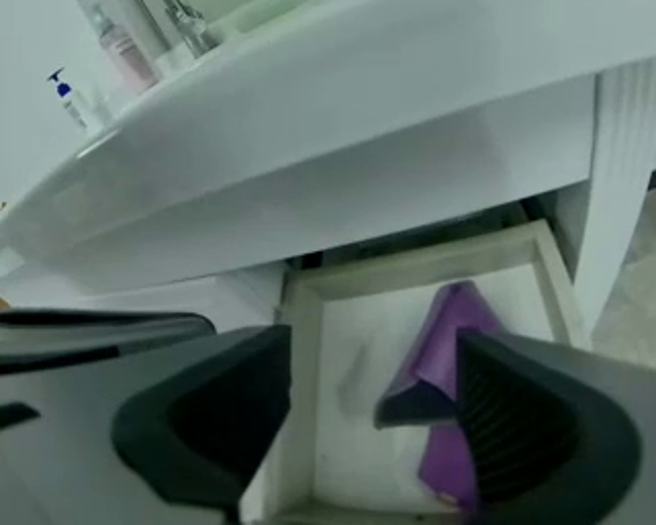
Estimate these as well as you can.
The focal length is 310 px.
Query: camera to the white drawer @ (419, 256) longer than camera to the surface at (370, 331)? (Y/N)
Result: N
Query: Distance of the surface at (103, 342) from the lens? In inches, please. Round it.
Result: 4 in
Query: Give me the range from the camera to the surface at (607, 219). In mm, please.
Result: 166 mm
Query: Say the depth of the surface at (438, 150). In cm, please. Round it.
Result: 14 cm
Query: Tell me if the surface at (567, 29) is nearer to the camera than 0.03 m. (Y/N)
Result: N
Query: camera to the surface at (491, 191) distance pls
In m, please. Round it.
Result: 0.16 m
